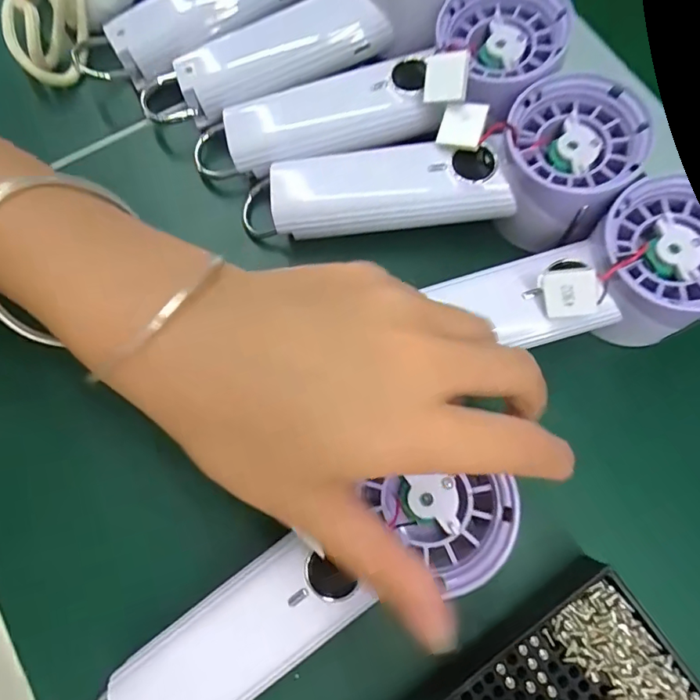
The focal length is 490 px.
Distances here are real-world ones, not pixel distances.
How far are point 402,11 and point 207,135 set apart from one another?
11.9cm

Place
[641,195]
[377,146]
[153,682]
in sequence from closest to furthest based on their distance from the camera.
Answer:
[153,682] → [641,195] → [377,146]

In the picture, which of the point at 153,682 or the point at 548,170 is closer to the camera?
the point at 153,682

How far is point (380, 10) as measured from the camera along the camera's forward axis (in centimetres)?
25.0

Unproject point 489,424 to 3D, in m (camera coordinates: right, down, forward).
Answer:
(0.043, 0.023, 0.151)

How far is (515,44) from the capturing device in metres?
0.243

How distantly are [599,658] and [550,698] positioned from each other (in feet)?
0.083

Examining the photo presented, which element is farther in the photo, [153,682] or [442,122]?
[442,122]

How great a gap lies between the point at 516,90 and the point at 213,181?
6.21 inches

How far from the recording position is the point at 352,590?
0.612ft

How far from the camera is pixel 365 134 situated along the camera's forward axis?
0.809 feet

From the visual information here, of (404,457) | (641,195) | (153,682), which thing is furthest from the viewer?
(641,195)

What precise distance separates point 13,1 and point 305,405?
0.964 feet

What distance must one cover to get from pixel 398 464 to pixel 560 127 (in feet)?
0.605

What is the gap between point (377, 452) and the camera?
0.142m

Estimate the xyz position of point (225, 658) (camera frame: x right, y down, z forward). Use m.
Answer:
(-0.048, 0.119, 0.190)

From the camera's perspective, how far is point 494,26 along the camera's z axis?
24.6 cm

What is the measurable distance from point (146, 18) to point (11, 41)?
0.228 feet

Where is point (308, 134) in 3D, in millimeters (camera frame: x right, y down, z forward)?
(-21, -109, 249)

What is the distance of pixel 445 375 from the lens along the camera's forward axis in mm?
154

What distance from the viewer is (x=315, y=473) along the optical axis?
144 mm

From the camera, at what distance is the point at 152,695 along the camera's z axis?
18.9cm

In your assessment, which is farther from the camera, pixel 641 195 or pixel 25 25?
pixel 25 25
